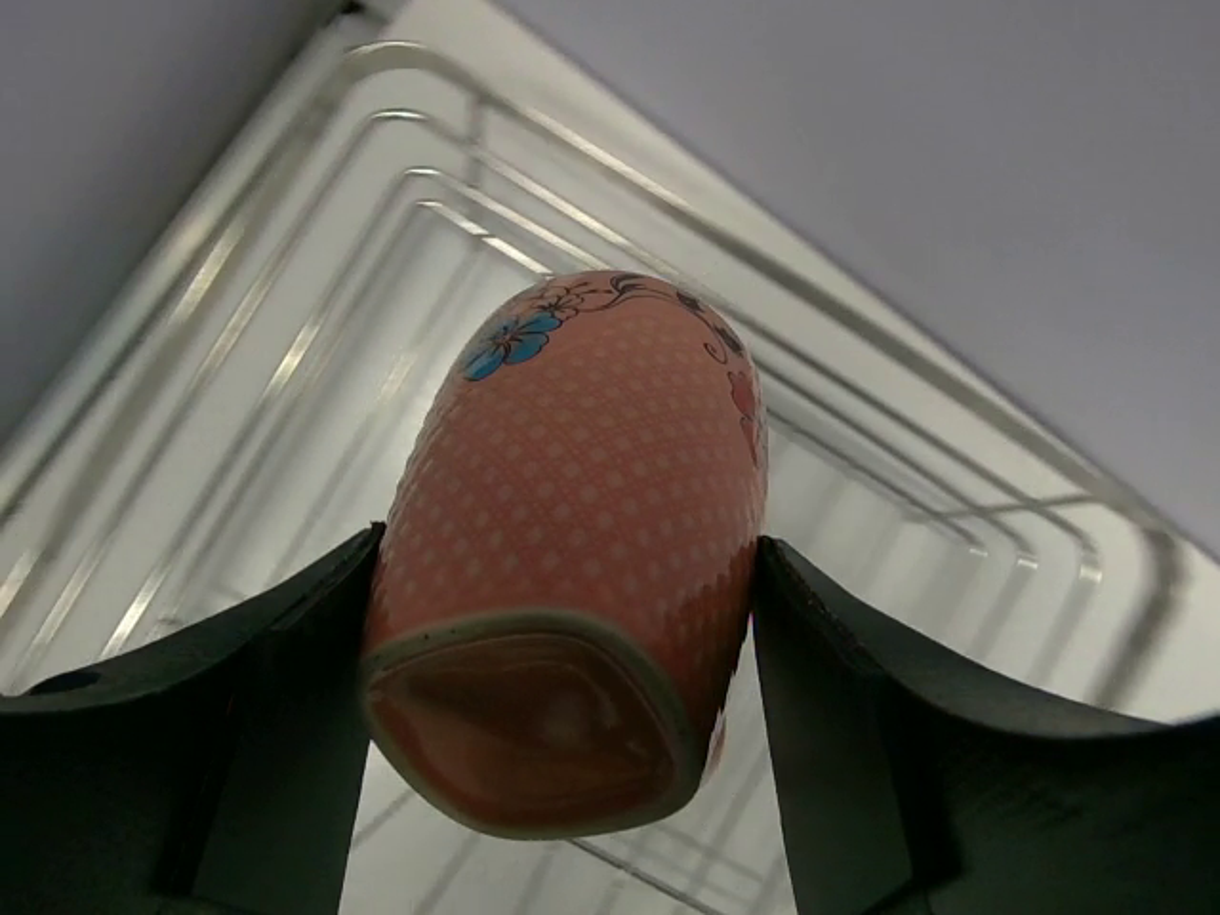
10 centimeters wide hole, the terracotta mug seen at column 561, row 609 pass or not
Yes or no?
yes

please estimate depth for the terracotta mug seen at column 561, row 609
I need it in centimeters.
10.6

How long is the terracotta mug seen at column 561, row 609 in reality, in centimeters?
11.3

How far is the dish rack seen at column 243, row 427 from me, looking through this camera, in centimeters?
31.2

